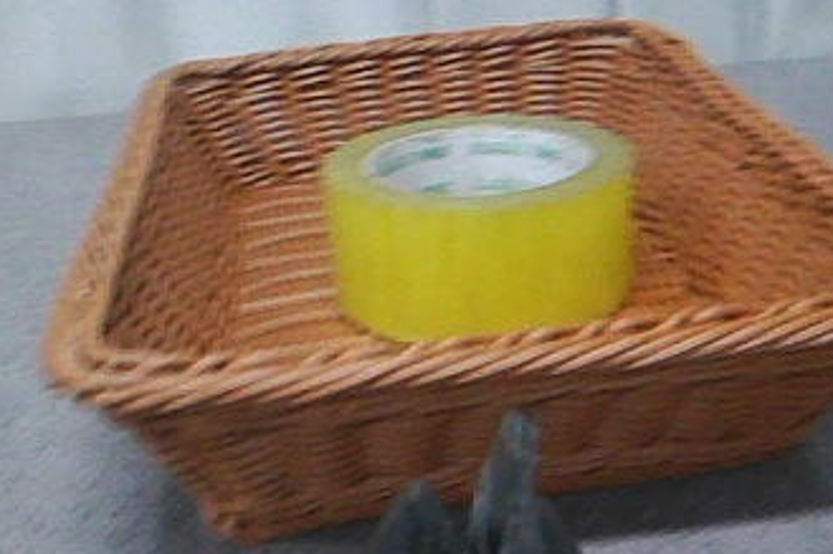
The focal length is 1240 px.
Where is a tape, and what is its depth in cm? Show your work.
Location: (472, 221)
Edges: (331, 237), (629, 211)
Size in the image = √((629 − 331)² + (237 − 211)²) = 299 px
Physical size ≈ 10.2 cm
Distance from the camera = focal length × physical size / size in the image = 1240 × 10.2 / 299 = 42.3 cm
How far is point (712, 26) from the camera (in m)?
0.785
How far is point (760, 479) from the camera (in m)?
0.358
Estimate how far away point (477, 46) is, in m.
0.596
